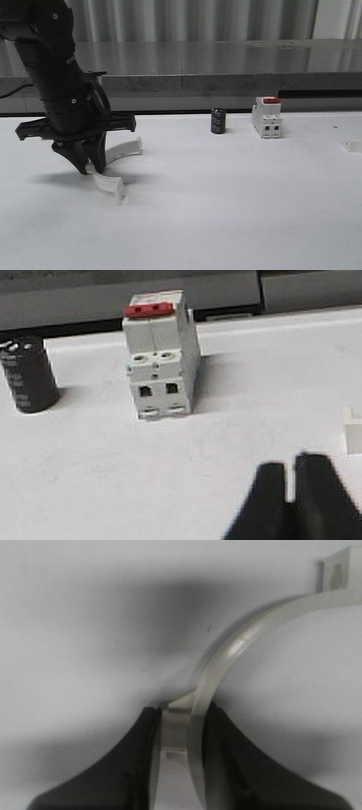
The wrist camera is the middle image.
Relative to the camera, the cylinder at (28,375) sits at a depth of 48.9 cm.
